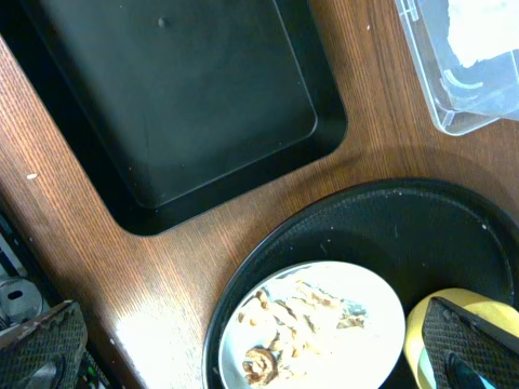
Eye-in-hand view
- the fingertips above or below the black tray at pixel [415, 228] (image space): below
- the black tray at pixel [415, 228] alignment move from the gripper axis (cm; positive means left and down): [-15.6, 10.8]
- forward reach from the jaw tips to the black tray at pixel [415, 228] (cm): 22.3
